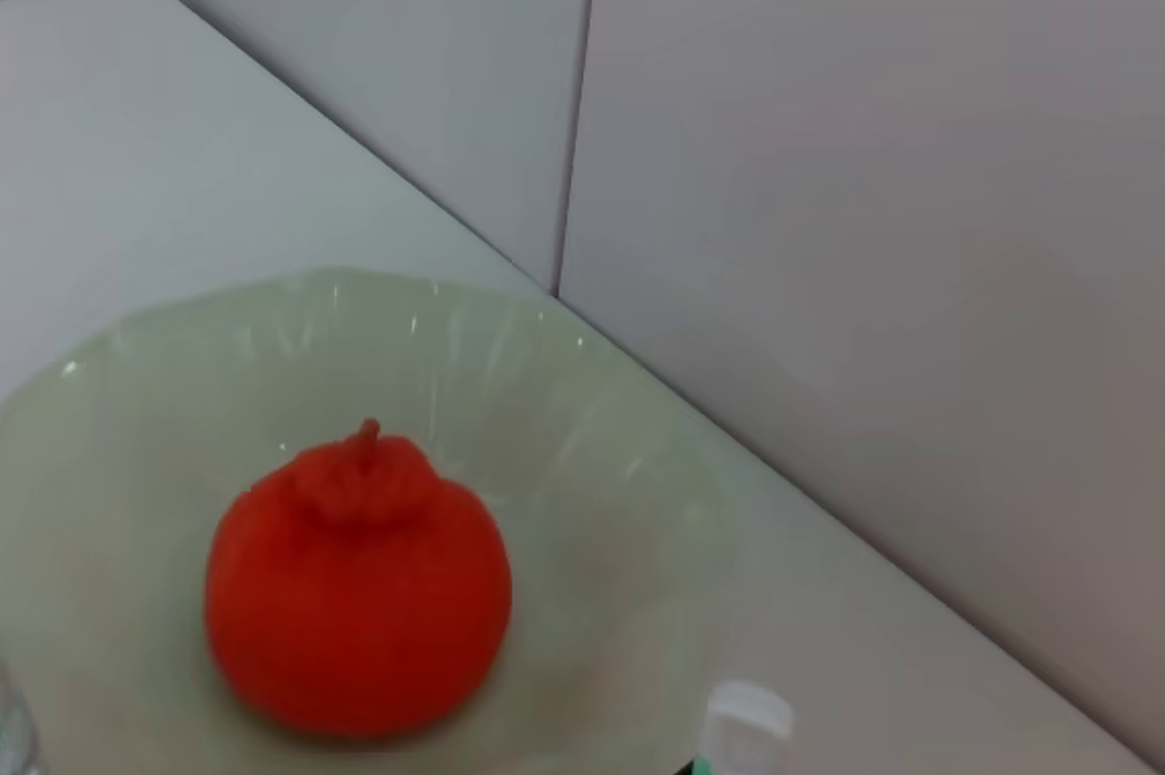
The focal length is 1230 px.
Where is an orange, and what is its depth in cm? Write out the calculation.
Position in the image: (360, 578)
Edge pixels: (228, 681), (486, 509)
Size in pixels = sqrt((486 - 228)^2 + (681 - 509)^2) = 310 px
Actual size ≈ 8.3 cm
Distance from the camera = focal length * actual size / size in pixels = 1230 * 8.3 / 310 = 32.9 cm
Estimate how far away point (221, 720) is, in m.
0.34
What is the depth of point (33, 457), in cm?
36.9
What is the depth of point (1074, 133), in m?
0.32
